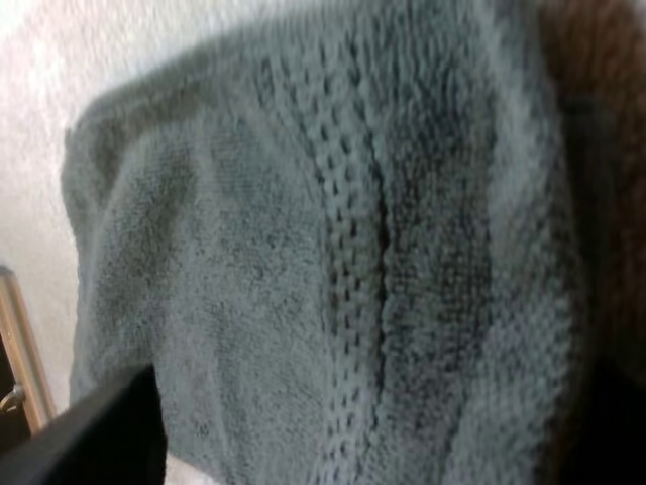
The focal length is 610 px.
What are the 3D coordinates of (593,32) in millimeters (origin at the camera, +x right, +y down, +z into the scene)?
(41, -34, 97)

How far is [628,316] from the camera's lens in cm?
10.6

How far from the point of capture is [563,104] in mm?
106

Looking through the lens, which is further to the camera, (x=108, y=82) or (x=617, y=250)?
(x=108, y=82)

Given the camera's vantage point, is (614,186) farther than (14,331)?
No

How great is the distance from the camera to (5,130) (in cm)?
41.7

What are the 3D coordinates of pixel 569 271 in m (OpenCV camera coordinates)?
(0.040, 0.003, 0.103)

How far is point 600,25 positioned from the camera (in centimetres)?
9.5

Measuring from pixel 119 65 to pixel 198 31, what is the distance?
6.8cm

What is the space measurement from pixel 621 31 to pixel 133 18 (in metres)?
0.180

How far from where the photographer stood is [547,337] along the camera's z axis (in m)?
0.103

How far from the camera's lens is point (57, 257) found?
0.407 m

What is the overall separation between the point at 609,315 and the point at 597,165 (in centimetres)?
2.6

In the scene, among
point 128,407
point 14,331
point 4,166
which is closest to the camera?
point 128,407

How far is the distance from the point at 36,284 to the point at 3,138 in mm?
114

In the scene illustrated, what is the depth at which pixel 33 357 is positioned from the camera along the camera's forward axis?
1.839ft

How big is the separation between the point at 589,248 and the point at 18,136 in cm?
38.4

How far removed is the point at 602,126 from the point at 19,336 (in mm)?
570

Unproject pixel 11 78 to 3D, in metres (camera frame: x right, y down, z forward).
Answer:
(-0.190, -0.103, 0.369)

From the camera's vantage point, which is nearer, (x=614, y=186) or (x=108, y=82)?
(x=614, y=186)

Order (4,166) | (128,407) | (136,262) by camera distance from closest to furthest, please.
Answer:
(128,407) < (136,262) < (4,166)

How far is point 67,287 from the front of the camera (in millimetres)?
406

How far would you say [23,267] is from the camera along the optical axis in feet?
1.632
